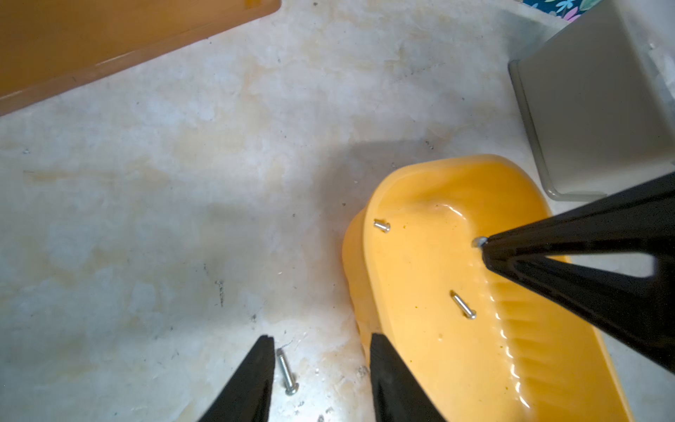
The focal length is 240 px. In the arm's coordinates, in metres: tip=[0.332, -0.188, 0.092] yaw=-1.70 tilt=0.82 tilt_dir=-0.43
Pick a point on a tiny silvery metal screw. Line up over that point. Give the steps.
Tiny silvery metal screw: at (291, 385)
Going straight down, the gripper lands at: (295, 321)
Offset right in the picture: about 0.000 m
Offset up in the picture: about -0.037 m
Picture right, in the arm's axes = (cos(yaw), sin(yaw)) = (cos(-1.70), sin(-1.70)) = (-0.129, -0.992)
Picture up, in the arm's axes = (-sin(yaw), cos(yaw)) = (0.992, -0.129)
Move = offset right * picture right + offset up * picture up = 0.000 * (-0.129, -0.992) + (-0.037) * (0.992, -0.129) = (-0.037, 0.005) m
Goal = tip + move = (0.332, -0.188) + (-0.037, 0.005) = (0.295, -0.183) m
Length of the move = sqrt((-0.037)^2 + 0.005^2) = 0.037 m
Lined up to begin with (within 0.02 m)? 0.037 >= 0.02, so no
